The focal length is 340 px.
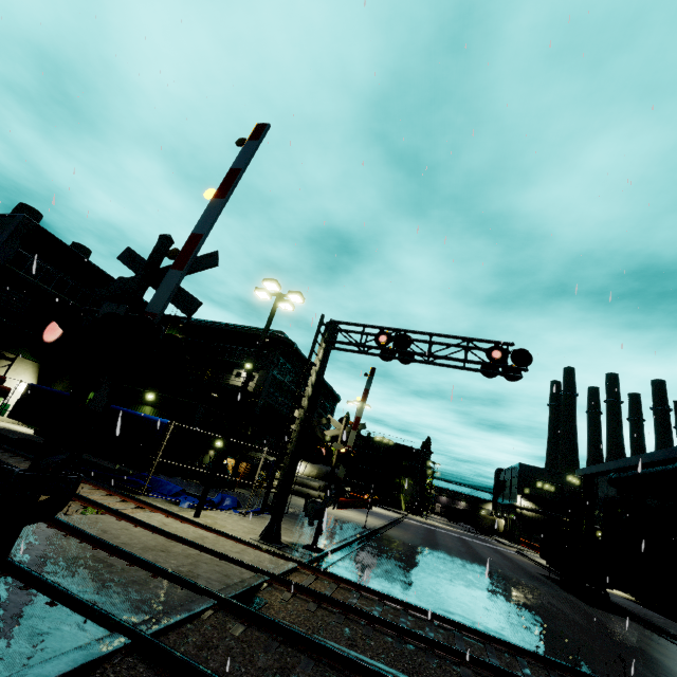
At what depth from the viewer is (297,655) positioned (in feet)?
18.4

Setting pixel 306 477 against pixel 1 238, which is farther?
pixel 306 477

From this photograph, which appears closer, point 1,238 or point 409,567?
point 409,567

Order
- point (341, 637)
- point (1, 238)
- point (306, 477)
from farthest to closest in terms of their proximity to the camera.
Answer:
point (306, 477), point (1, 238), point (341, 637)

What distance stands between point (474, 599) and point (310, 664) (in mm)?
11246

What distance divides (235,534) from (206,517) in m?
2.02

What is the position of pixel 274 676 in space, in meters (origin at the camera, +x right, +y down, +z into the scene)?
(-0.93, 4.90, 4.91)

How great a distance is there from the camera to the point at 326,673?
534cm

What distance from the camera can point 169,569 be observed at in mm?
7285

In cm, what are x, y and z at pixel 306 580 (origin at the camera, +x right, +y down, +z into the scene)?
(-91, 679, 951)

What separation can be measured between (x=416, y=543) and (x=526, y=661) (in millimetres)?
19130

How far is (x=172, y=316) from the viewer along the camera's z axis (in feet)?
132

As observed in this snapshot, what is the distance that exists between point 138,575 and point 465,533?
62.0 meters

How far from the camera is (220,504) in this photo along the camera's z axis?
1697cm

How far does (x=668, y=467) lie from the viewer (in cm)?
2333

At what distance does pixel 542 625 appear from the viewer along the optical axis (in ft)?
40.7

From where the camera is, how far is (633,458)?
2861cm

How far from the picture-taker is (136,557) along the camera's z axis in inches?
278

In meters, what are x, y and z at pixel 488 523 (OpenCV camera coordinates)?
(29.82, 36.77, 67.44)

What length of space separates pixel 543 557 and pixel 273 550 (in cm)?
2878

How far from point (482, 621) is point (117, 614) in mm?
11007

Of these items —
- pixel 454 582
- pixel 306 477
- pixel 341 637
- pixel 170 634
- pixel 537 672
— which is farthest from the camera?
pixel 306 477

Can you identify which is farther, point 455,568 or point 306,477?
point 306,477
